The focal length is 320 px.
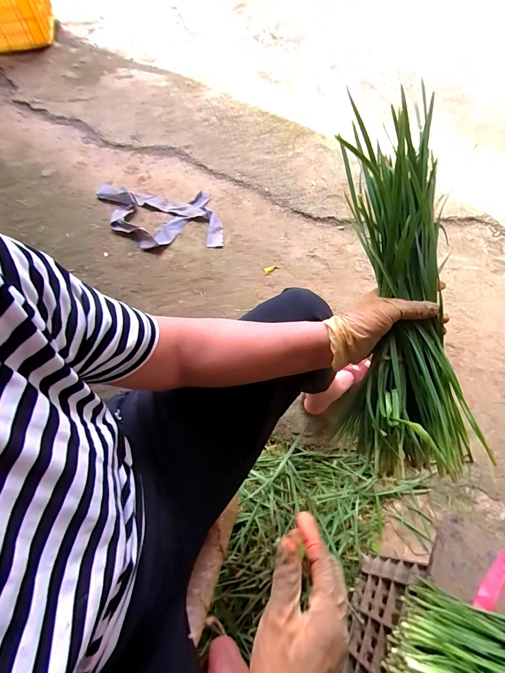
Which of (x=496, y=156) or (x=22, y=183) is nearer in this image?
(x=22, y=183)

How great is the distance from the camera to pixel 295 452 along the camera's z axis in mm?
772

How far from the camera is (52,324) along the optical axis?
8.77 inches

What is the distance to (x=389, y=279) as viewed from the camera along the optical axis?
35.8cm

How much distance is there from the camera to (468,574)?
0.439 m

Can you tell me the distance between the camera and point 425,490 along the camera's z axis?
749 millimetres

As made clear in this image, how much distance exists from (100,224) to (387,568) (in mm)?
1114

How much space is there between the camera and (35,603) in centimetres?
19.1

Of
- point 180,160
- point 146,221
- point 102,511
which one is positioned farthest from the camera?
point 180,160

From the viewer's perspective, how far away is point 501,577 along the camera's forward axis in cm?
43.3

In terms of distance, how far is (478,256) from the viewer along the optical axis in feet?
3.335

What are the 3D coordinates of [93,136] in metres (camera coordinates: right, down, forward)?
(-0.560, -0.704, 1.143)

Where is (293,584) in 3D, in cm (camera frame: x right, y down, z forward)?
(3.1, 18.9, 24.7)

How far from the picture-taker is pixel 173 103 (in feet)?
3.960

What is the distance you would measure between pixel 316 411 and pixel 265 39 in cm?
176.7

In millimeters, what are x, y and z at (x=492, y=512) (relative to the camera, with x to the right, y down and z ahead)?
(535, 394, 725)

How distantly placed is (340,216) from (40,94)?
1.183 m

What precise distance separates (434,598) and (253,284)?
0.738 metres

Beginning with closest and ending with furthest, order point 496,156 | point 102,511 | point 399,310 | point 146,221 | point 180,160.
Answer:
point 102,511 → point 399,310 → point 146,221 → point 180,160 → point 496,156

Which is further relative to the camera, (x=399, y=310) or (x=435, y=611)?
(x=435, y=611)

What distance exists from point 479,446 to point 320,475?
15.44 inches

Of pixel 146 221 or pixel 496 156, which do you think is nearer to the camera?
pixel 146 221

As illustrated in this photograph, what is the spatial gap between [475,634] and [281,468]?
0.411m
